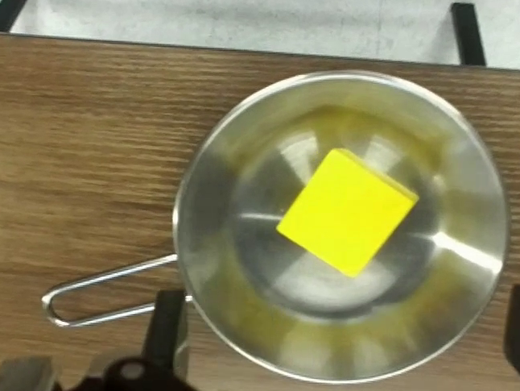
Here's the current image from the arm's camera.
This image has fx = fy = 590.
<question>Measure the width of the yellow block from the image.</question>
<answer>41 millimeters</answer>
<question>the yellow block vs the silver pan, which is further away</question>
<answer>The silver pan</answer>
